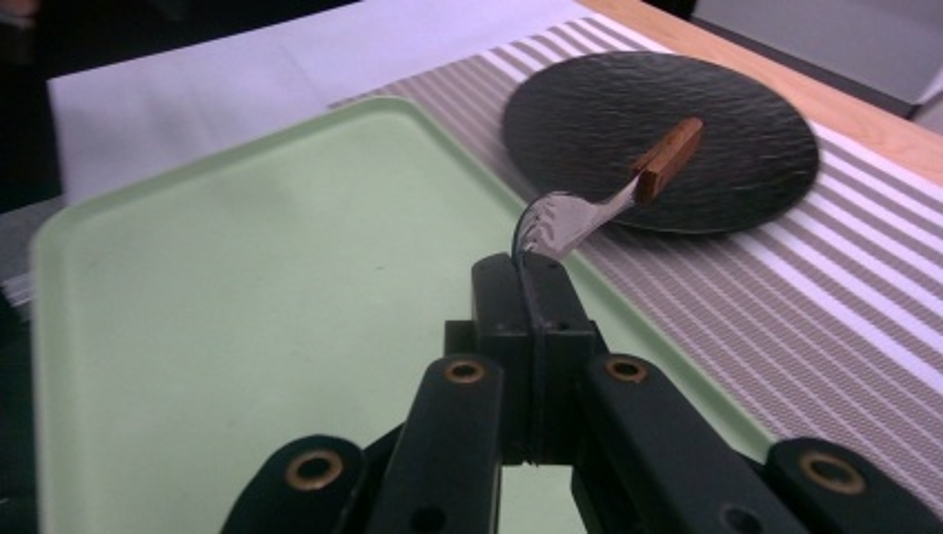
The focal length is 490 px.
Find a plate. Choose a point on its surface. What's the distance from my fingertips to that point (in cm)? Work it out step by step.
Where the fingertips would meet: pixel (508, 294), depth ≈ 11.2 cm
Plate: pixel (735, 123), depth ≈ 35.0 cm
Ahead = object depth - fingertip depth = 35.0 - 11.2 = 23.8 cm
Right of the fingertips ≈ 18.3 cm
Down from the fingertips ≈ -11.1 cm
Distance = √(ahead² + right² + down²) = √(23.8² + 18.3² + (-11.1)²) = 32.0 cm
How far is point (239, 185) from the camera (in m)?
0.338
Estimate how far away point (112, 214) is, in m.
0.323
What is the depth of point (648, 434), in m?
0.060
